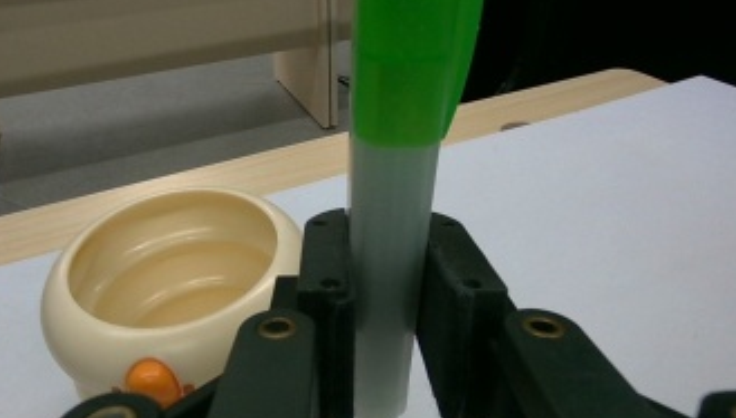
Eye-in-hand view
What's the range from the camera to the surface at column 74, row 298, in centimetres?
16.7 centimetres

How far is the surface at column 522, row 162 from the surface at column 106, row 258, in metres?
0.345 metres

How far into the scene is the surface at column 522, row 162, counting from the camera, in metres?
0.432 metres

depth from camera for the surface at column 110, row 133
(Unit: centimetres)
193.9 centimetres

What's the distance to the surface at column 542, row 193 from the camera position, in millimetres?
395 millimetres

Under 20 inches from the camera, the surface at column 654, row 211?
yes

